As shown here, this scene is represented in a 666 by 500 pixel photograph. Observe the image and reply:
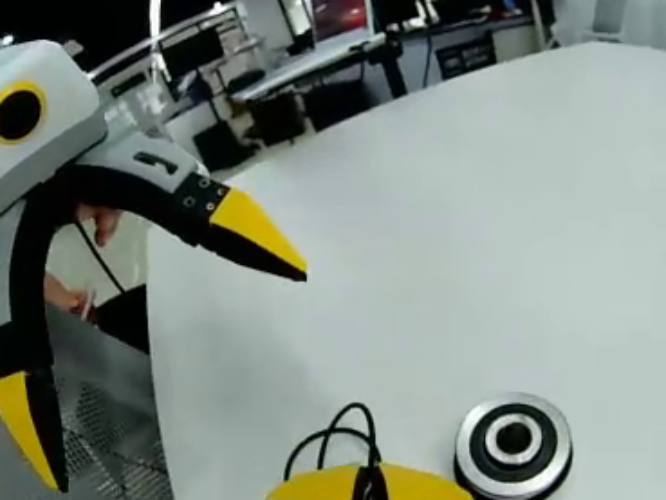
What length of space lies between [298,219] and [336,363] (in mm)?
177

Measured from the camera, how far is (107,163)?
156mm

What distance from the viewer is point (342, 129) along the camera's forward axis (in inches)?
21.41

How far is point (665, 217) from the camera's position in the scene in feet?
0.594

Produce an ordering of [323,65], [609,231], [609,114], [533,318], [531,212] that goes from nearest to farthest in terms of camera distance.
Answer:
1. [533,318]
2. [609,231]
3. [531,212]
4. [609,114]
5. [323,65]

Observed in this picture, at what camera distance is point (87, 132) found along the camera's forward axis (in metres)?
0.151

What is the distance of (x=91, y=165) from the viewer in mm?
154

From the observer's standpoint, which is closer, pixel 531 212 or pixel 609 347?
pixel 609 347

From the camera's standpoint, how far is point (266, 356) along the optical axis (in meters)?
0.216

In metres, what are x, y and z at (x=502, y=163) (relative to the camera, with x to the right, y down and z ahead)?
(0.146, -0.078, 0.305)

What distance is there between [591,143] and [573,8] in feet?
6.709

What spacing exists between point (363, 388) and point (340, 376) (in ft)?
0.052

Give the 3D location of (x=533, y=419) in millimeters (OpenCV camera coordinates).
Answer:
(69, 59, 111)

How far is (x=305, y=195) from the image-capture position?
1.257 ft

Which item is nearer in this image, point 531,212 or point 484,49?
point 531,212

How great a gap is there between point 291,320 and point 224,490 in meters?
0.112

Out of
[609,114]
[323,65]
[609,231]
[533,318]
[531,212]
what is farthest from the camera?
[323,65]

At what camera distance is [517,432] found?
11.1 centimetres

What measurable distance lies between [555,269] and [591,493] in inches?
4.98

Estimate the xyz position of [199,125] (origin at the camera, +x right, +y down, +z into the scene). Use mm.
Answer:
(-1167, -1078, 3058)

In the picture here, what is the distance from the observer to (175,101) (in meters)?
3.080

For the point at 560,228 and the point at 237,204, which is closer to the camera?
the point at 237,204

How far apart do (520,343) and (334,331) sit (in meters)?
0.101
